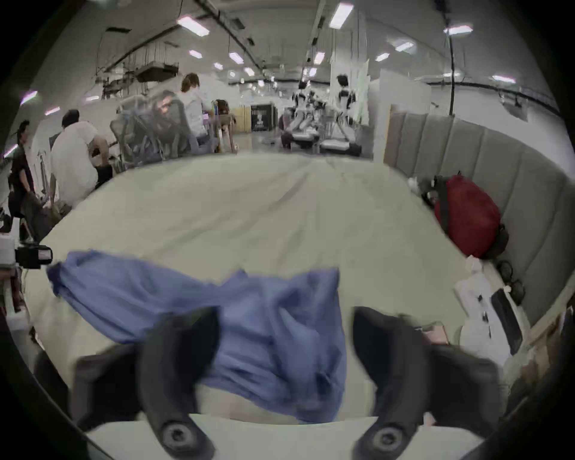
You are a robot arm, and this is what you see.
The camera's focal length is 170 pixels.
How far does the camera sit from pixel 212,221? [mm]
approximately 366 millimetres
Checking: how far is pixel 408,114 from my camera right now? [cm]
approximately 57.5 centimetres
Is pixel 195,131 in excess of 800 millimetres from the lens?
yes
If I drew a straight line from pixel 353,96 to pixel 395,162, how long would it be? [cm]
approximately 229.2 centimetres
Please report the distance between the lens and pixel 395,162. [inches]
approximately 30.1 inches
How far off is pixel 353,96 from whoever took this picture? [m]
approximately 2.090 metres
